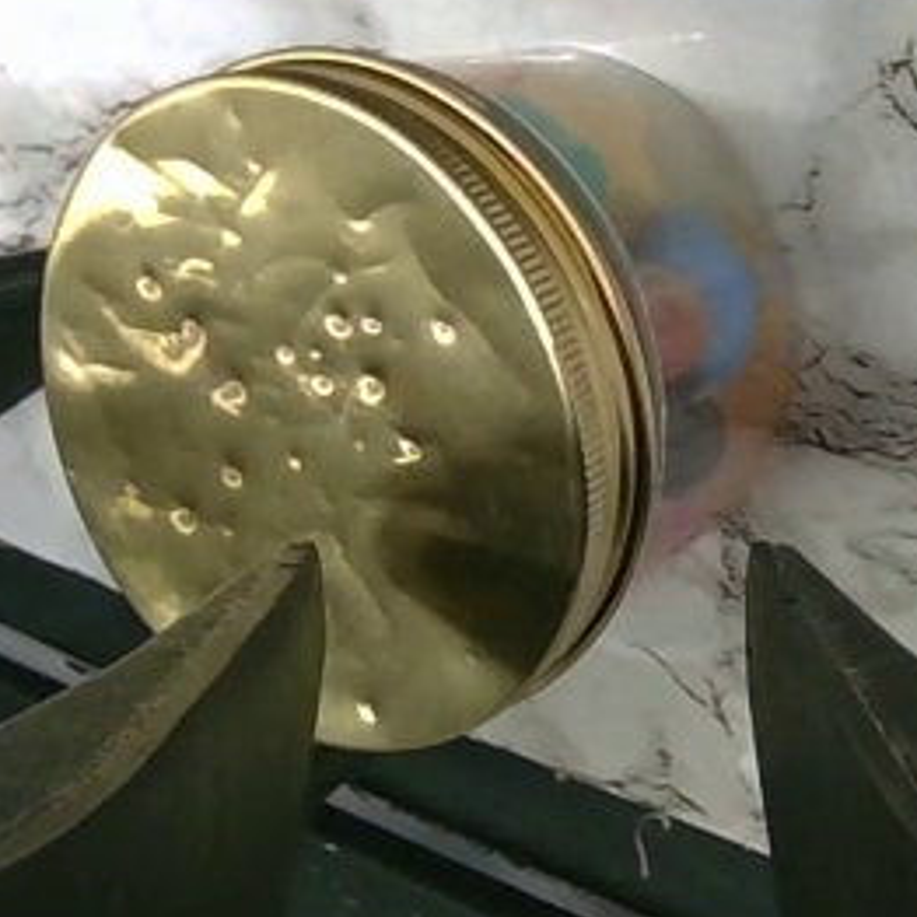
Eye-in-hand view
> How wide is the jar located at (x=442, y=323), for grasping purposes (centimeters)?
It's about 10.1 cm across.
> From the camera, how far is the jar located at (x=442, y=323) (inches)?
Maybe 5.7 in.
